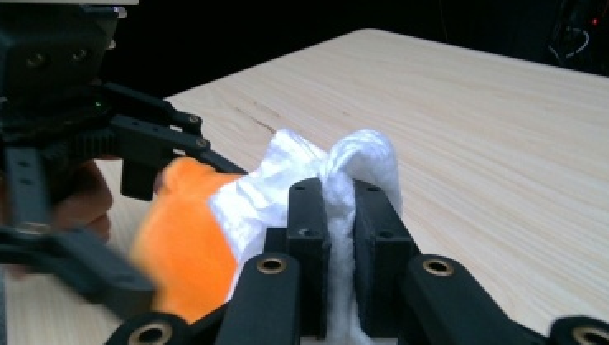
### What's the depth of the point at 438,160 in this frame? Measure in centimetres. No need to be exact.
About 32 centimetres from the camera.

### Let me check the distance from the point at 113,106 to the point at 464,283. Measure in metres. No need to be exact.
Somewhere around 0.19 metres.

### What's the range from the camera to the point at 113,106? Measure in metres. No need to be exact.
Estimated at 0.19 metres.

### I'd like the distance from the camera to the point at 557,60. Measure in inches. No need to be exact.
Its depth is about 61 inches.

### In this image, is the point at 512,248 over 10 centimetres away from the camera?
yes

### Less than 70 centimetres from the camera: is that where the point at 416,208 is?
yes

